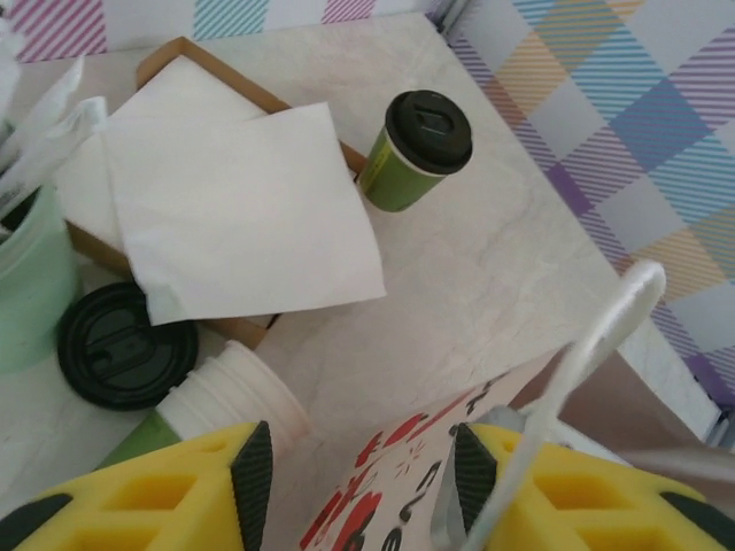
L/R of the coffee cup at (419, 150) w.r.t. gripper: right
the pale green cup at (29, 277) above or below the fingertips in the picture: above
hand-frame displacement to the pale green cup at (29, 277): 17 cm to the left / 3 cm down / 14 cm forward
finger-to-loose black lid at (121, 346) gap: 29 cm
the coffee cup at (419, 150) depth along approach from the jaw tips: 33 cm
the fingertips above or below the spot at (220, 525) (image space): above
